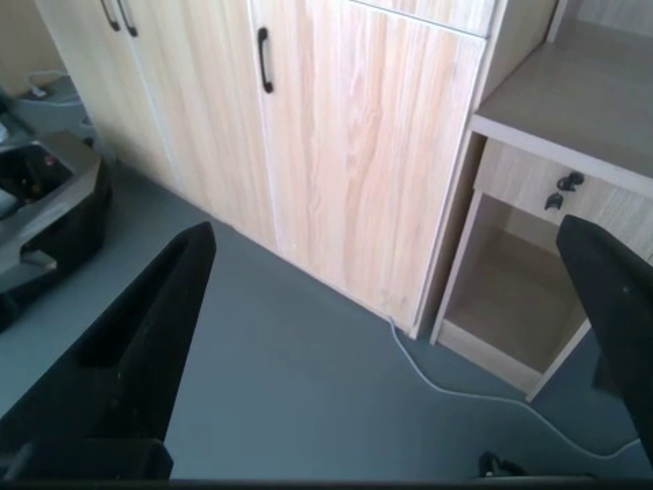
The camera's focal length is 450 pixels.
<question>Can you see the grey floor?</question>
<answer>Yes.</answer>
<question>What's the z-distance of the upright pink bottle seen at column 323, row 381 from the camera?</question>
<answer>I don't see an upright pink bottle.</answer>
